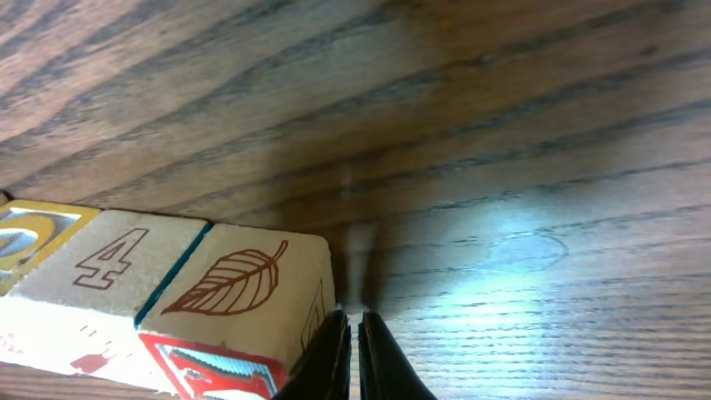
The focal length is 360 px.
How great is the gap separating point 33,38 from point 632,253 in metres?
0.121

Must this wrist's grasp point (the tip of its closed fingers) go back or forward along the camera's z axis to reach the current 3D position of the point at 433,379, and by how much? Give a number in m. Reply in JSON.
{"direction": "forward", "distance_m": 0.019}

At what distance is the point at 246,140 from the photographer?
0.072 metres

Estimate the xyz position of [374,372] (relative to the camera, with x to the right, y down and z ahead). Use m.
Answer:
(0.004, 0.031, 0.064)

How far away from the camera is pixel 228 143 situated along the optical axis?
73 mm

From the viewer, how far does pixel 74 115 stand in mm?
77

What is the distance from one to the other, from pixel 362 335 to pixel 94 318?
5.5cm

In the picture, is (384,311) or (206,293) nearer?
(206,293)

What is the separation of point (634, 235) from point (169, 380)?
0.099 m

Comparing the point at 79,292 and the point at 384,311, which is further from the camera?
the point at 384,311

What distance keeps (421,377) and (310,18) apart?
0.107m

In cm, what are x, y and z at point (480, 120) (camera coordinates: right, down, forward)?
(2.1, -1.3, 5.9)

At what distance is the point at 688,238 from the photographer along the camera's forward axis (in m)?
0.065

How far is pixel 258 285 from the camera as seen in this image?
74 millimetres

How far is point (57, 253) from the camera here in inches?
3.23

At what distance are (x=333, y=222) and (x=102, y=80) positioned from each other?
0.054 metres

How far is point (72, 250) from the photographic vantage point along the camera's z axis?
83 millimetres

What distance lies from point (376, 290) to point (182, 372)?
0.153 ft

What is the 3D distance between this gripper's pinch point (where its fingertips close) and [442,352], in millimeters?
29

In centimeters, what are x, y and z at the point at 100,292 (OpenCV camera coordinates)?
(-5.2, 1.9, 7.3)

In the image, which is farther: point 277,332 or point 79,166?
point 79,166

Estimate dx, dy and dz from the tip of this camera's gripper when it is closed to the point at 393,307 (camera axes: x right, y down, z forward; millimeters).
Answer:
(11, -6, 0)

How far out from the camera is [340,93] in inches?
2.42

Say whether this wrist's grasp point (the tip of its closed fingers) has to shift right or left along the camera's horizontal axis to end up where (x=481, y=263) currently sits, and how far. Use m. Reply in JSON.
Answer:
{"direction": "right", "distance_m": 0.029}

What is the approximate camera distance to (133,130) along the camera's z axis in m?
0.076
